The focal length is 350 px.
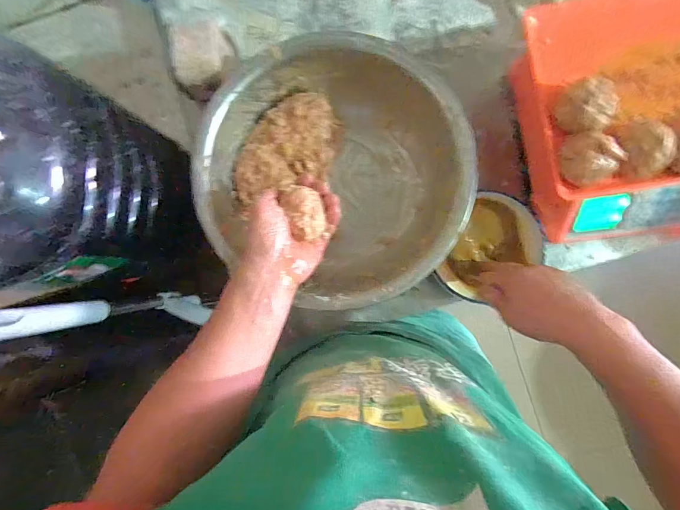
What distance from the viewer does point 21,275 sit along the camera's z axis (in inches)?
12.66

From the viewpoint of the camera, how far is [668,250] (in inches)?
56.24

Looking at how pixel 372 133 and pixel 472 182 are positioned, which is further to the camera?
pixel 372 133

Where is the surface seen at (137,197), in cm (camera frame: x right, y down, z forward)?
(-24.3, -6.9, 41.4)

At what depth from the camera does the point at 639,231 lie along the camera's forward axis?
497 millimetres

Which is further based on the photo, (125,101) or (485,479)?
(125,101)

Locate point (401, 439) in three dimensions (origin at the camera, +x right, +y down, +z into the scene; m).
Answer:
(0.039, 0.118, 0.222)

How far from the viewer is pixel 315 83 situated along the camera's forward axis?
0.510m

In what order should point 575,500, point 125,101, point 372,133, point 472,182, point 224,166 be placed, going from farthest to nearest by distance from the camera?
point 125,101 → point 372,133 → point 224,166 → point 472,182 → point 575,500

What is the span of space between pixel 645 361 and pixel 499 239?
0.229 meters

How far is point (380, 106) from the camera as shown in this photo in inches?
20.42

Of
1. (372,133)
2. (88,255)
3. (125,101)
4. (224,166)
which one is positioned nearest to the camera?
(88,255)

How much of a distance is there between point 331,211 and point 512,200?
0.874 feet

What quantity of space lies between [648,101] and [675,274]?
1.368 meters

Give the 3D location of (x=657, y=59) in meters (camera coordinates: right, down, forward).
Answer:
(0.375, -0.232, 0.419)

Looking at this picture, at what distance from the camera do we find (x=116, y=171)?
377 mm

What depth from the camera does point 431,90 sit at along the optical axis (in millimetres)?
454

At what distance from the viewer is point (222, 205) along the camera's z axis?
1.570ft

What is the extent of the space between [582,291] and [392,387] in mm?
233

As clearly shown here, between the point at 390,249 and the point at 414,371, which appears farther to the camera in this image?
the point at 390,249

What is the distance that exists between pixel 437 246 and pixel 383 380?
200mm

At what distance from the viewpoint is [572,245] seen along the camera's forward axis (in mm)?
515

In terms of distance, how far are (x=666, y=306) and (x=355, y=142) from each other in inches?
63.11
